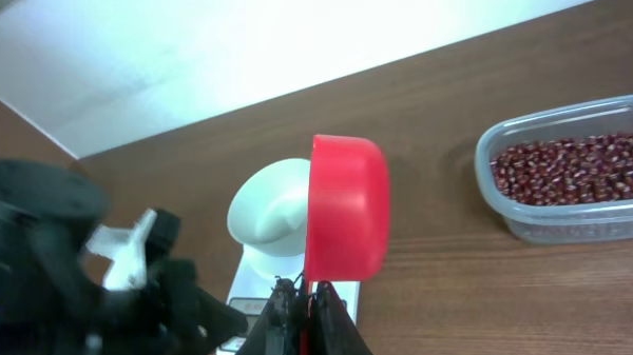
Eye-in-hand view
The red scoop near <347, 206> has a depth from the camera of 89 millimeters.
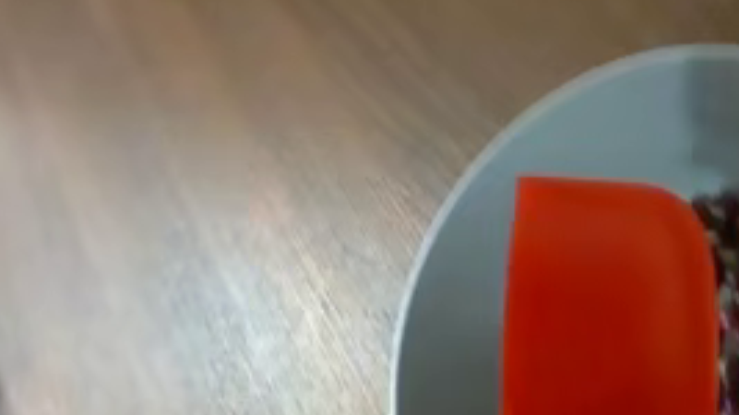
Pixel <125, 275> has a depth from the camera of 463 millimeters.
